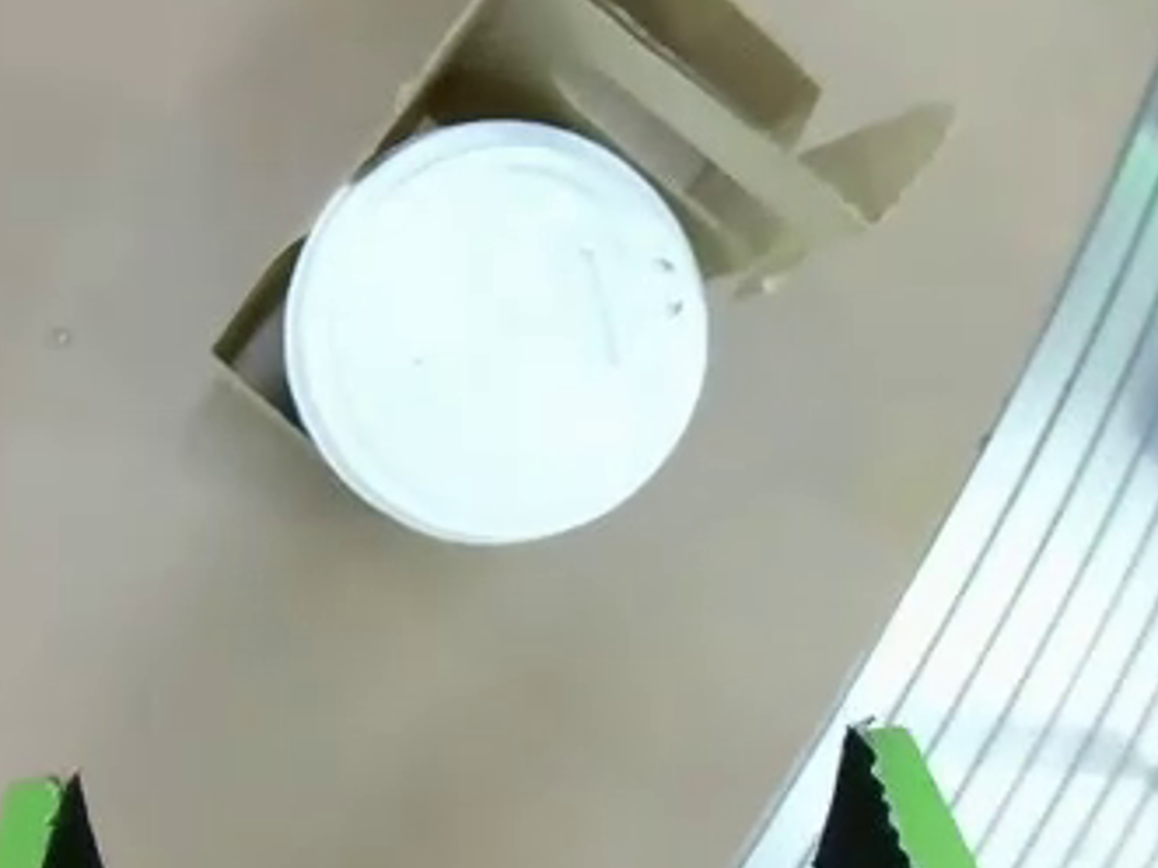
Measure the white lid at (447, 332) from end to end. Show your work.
True span ≈ 9.2 cm
Opposite edges: (285, 332), (708, 332)
Span in pixels = 708 - 285 = 423 px
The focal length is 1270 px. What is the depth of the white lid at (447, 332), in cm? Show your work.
Distance = focal length × true span / span in pixels = 1270 × 9.2 / 423 = 27.6 cm
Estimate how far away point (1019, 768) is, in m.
0.621
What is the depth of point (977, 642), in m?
0.639
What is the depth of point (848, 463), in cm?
45.9
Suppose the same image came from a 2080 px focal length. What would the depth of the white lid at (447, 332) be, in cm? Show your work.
Distance = focal length × true span / span in pixels = 2080 × 9.2 / 423 = 45.2 cm
